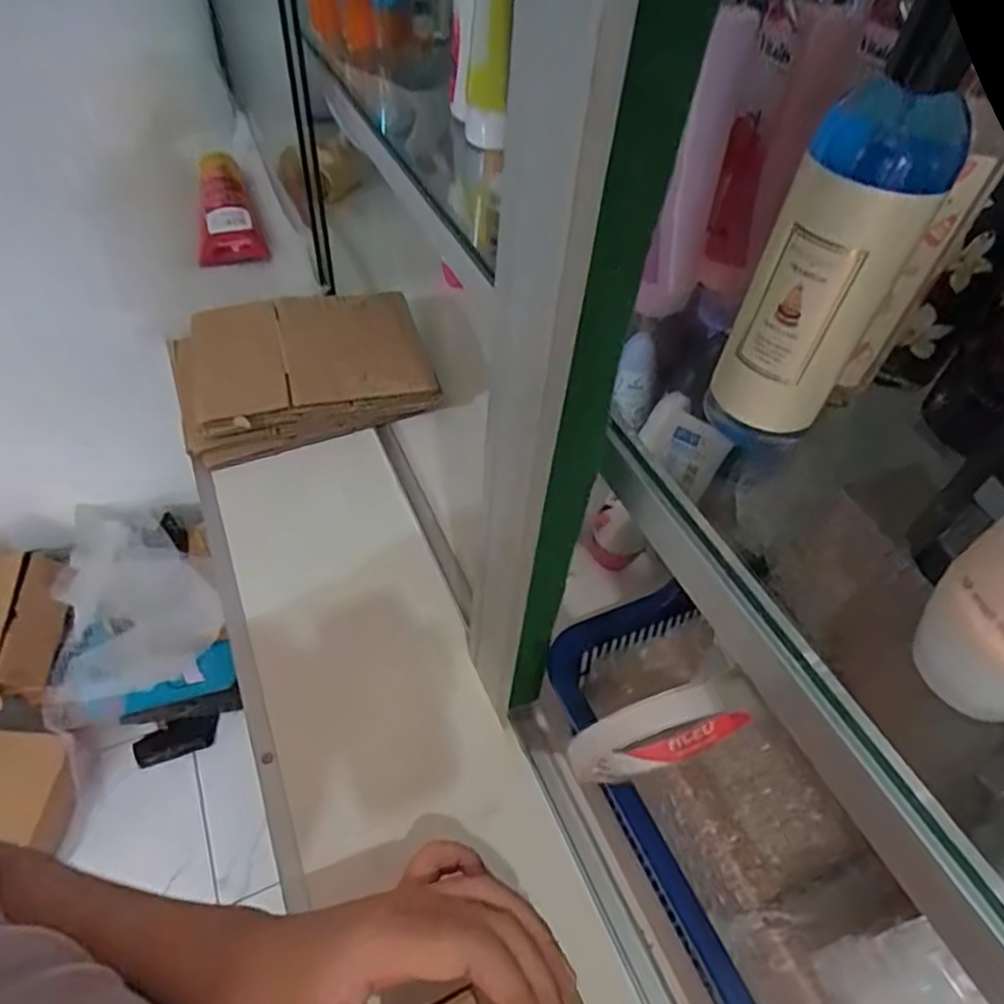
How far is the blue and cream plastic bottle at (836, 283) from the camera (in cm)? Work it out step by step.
Edges: (940, 92), (733, 442)
Real span ≈ 13.6 cm
Span in the image = √((940 - 733)² + (442 - 92)²) = 407 px
Focal length ≈ 660 px
Distance from the camera = focal length · real span / span in the image = 660 · 13.6 / 407 = 22.1 cm
